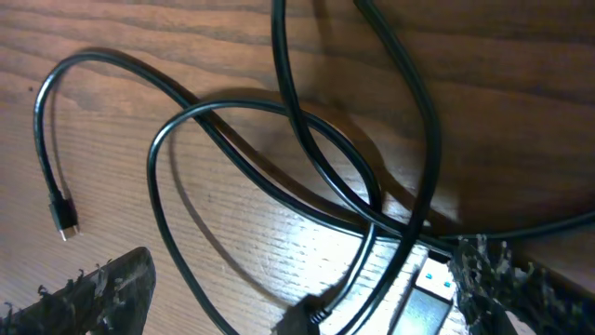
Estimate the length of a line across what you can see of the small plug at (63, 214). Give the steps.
Real size ≈ 2.8 cm
Opposite edges: (57, 196), (71, 237)
Apparent size = √((71 − 57)² + (237 − 196)²) = 43 px
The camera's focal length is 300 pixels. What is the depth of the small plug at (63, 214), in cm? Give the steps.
Depth = focal length × real size / apparent size = 300 × 2.8 / 43 = 19.5 cm
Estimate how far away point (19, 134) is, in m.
0.20
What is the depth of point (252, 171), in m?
0.13
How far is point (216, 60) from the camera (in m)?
0.13
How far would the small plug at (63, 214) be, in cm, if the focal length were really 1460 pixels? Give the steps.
Depth = focal length × real size / apparent size = 1460 × 2.8 / 43 = 95.1 cm
